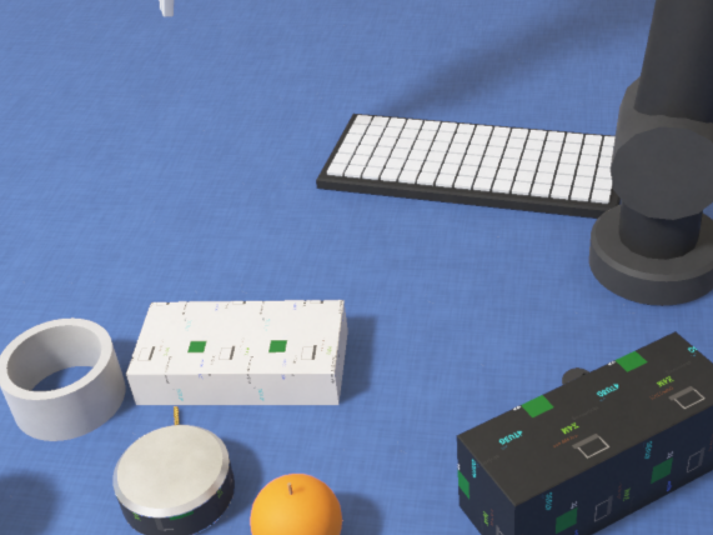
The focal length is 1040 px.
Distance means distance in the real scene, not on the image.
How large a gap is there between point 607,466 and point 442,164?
0.455 m

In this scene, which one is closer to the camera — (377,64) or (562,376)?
(562,376)

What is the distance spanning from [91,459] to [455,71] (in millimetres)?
652

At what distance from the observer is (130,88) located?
1264 millimetres

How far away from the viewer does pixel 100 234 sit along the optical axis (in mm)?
1037

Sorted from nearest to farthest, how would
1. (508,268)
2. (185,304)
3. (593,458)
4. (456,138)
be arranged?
(593,458), (185,304), (508,268), (456,138)

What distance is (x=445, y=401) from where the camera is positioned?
32.44 inches

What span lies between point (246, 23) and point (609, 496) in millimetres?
886

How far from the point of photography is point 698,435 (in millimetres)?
710

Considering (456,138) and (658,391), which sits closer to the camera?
(658,391)

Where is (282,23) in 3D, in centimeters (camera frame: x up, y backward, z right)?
(32.1, -136.4, -9.7)

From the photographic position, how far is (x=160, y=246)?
1.013 meters

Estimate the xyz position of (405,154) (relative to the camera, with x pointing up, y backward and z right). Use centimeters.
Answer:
(11.7, -107.0, 5.0)

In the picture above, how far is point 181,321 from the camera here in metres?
0.868

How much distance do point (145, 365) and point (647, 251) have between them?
1.410 feet

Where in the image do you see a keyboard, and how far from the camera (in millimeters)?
(473, 165), 1046 millimeters

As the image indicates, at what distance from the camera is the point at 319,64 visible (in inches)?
49.97

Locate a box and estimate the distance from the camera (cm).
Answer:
[596, 450], 67.4 cm

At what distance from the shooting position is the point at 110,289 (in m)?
0.969
